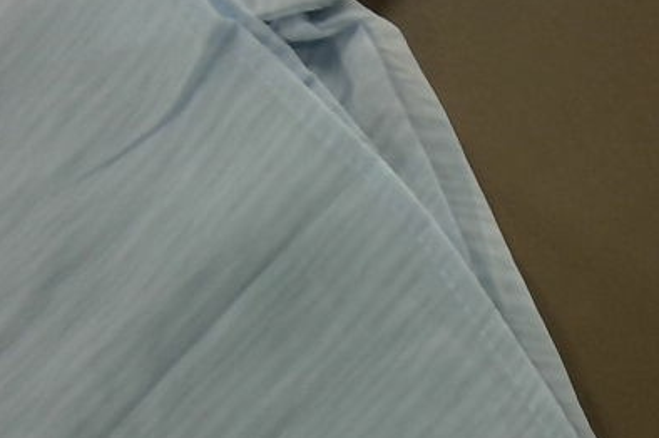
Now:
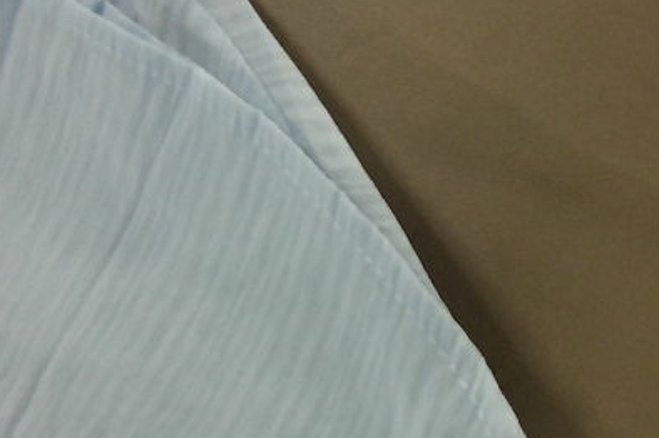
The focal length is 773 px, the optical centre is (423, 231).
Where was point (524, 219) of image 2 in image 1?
[639, 428]
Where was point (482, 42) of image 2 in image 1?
[652, 253]
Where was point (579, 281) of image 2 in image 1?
out of view
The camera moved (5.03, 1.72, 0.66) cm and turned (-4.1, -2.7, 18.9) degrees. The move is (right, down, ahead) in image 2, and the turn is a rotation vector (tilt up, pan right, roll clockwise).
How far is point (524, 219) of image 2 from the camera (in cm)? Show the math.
Same point in image 1: (639, 428)
Lens distortion: small
With the camera's turn undone = (639, 428) rotated by (4.1, 2.7, -18.9) degrees = (719, 287)
Shift in x = 719 - 524 = 195 px
Pixels from centre = 719 - 423 = 296 px
Depth = (focal length * move right - pixels from centre * move ahead) / shift = (773 * 5.03 - 296 * 0.66) / 195 = (3888.19 - 195.36) / 195 = 3692.83 / 195 = 18.9 cm
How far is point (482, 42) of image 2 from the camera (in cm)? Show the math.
Same point in image 1: (652, 253)
Lens distortion: small
With the camera's turn undone = (652, 253) rotated by (4.1, 2.7, -18.9) degrees = (678, 116)
Shift in x = 678 - 482 = 196 px
Pixels from centre = 678 - 423 = 255 px
Depth = (focal length * move right - pixels from centre * move ahead) / shift = (773 * 5.03 - 255 * 0.66) / 196 = (3888.19 - 168.3) / 196 = 3719.89 / 196 = 19.0 cm
